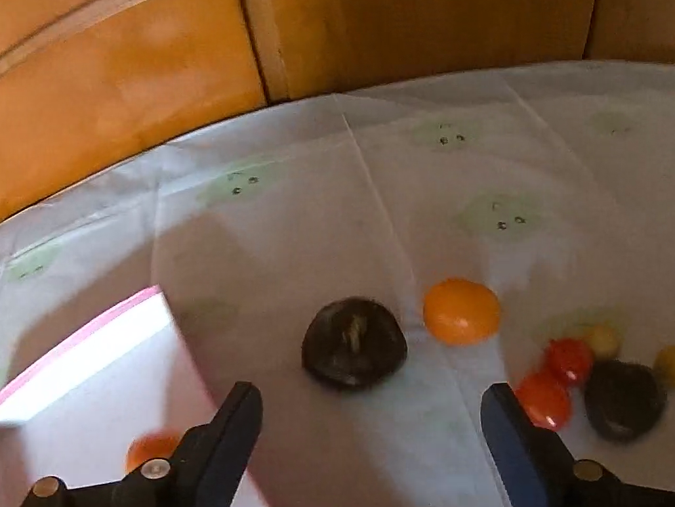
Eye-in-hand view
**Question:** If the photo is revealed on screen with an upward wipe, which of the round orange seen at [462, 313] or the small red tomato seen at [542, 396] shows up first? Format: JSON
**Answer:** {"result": "the small red tomato"}

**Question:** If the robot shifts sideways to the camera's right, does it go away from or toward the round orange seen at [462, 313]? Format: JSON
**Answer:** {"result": "toward"}

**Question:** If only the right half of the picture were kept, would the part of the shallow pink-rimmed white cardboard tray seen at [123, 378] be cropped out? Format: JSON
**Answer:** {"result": "yes"}

